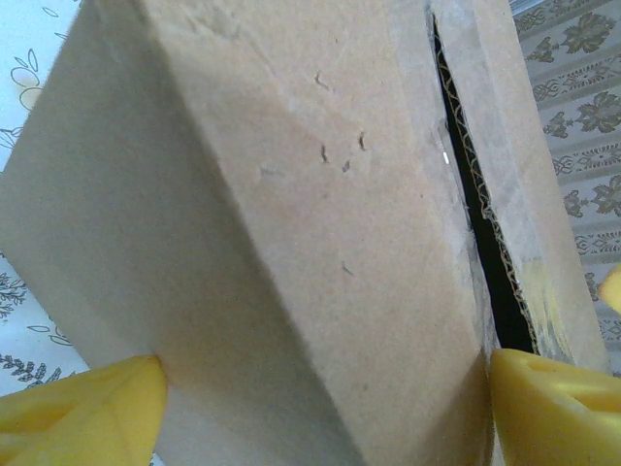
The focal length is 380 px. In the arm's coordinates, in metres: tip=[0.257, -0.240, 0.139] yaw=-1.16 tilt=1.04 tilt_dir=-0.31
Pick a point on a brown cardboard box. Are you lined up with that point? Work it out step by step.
Brown cardboard box: pixel (234, 203)
Where the gripper would land, going straight down: (321, 372)
Gap right in the image ≈ -0.047 m
Gap up in the image ≈ 0.026 m
Image right, in the arm's axes = (cos(yaw), sin(yaw)) = (cos(-1.16), sin(-1.16)) = (0.399, -0.917)
Image up, in the arm's axes = (-sin(yaw), cos(yaw)) = (0.917, 0.399)
Move = gap right × image right + gap up × image up = -0.047 × (0.399, -0.917) + 0.026 × (0.917, 0.399) = (0.005, 0.053) m
New position = tip + move = (0.257, -0.240) + (0.005, 0.053) = (0.262, -0.187) m
Length of the move = √(0.005² + 0.053²) = 0.053 m
Lined up (within 0.02 m)? 0.053 ≥ 0.02, so no
